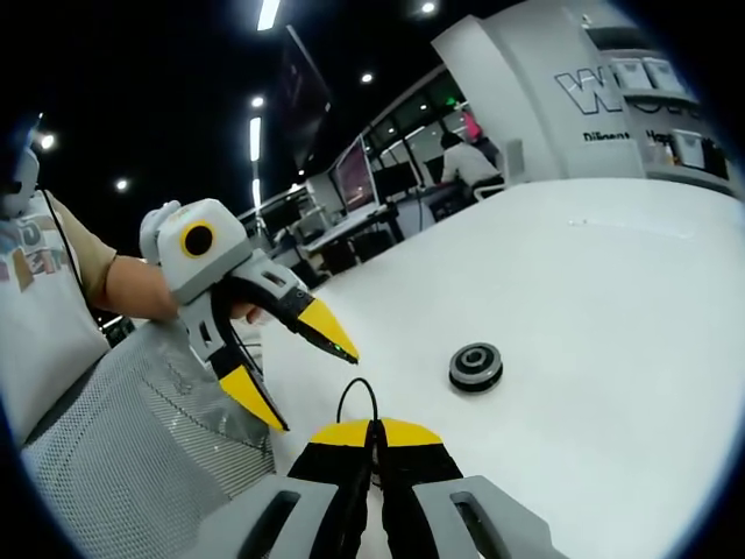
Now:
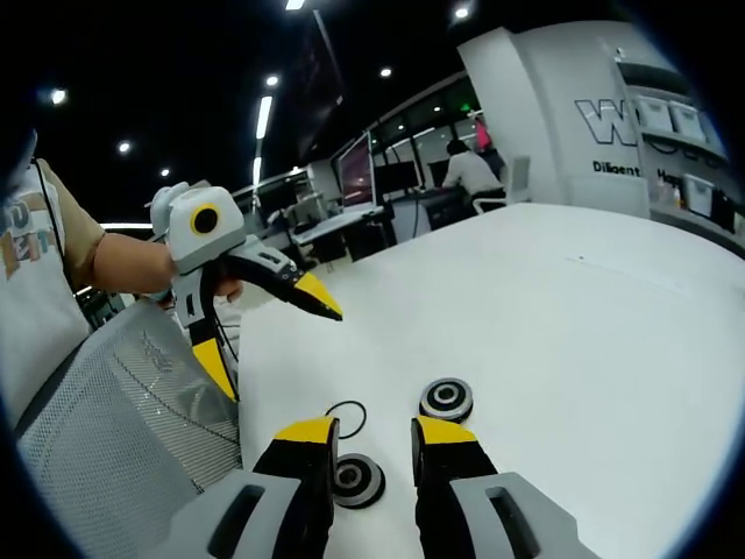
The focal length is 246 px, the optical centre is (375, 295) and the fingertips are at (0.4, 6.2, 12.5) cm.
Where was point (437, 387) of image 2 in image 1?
[464, 353]
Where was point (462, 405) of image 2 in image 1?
[492, 366]
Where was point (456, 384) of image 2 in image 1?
[483, 348]
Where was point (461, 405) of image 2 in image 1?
[490, 366]
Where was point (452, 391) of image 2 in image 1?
[479, 354]
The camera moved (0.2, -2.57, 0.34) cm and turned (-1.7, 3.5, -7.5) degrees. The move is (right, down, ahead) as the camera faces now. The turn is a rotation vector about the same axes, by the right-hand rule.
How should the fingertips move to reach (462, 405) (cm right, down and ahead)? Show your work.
Match in image 1: (492, 366)
Lens distortion: too large to triangulate
Depth: about 16.3 cm
Right of the camera: about 6.5 cm
Down from the camera: about 8.3 cm
From the fingertips = (right, down, depth) - fingertips = (6.5, 8.3, 16.3) - (0.4, 6.2, 12.5) = (6.1, 2.1, 3.8) cm
Would the fingertips close on that exact spot? no
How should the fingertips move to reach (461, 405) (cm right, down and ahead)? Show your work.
Match in image 1: (490, 366)
Lens distortion: too large to triangulate
Depth: about 16.3 cm
Right of the camera: about 6.4 cm
Down from the camera: about 8.3 cm
From the fingertips = (right, down, depth) - fingertips = (6.4, 8.3, 16.3) - (0.4, 6.2, 12.5) = (6.0, 2.1, 3.8) cm
Would the fingertips close on that exact spot? no
